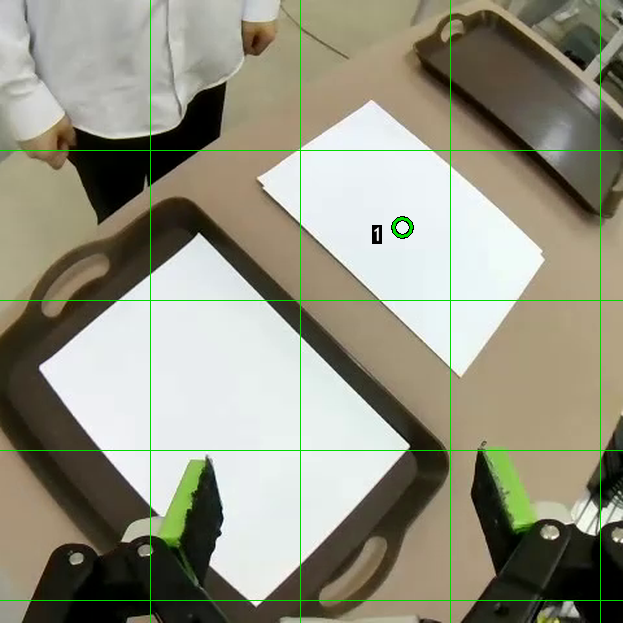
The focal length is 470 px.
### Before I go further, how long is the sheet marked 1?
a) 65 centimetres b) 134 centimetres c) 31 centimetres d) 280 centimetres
c

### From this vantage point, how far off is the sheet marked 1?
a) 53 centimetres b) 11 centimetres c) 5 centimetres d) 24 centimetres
a

